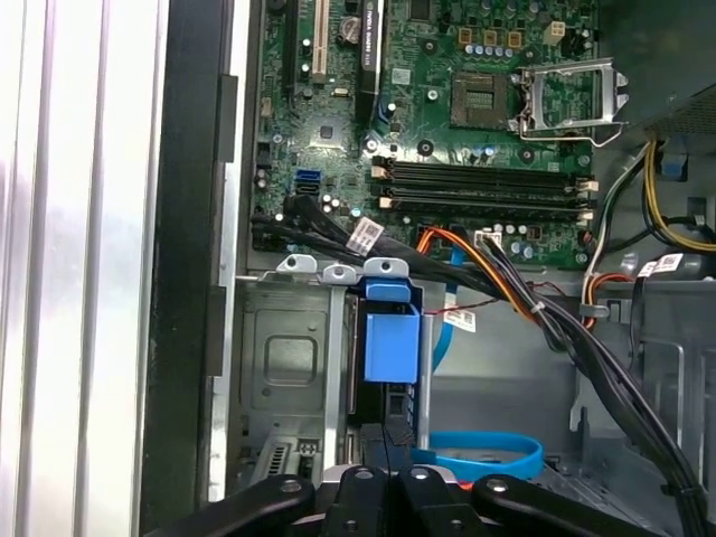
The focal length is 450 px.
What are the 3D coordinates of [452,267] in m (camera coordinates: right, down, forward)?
(0.056, -0.004, 0.259)

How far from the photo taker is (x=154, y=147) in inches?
12.84

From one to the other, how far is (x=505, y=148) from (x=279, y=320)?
0.676 ft

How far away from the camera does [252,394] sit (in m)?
0.317

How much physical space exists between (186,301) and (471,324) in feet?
0.587

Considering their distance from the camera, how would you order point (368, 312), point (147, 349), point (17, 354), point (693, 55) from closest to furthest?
point (147, 349), point (368, 312), point (693, 55), point (17, 354)

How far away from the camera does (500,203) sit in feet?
0.999

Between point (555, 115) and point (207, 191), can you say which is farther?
point (555, 115)

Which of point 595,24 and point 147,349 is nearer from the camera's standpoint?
point 147,349

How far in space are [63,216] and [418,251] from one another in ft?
0.843

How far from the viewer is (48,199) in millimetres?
319

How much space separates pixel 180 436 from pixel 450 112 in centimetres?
27.4

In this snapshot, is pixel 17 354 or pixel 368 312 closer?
pixel 368 312

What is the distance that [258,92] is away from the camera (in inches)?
12.23

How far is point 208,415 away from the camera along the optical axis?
0.154m

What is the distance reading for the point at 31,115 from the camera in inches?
12.61

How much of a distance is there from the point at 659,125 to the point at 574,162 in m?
0.055

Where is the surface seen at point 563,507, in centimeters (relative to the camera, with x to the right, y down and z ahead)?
(4.6, 5.1, 9.7)

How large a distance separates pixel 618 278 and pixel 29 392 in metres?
0.417

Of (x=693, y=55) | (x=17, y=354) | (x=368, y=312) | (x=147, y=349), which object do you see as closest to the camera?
(x=147, y=349)

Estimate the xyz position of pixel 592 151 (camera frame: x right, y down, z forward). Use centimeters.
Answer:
(18.0, -9.5, 33.6)

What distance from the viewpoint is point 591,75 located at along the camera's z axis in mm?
325

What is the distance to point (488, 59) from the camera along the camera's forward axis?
0.322 m
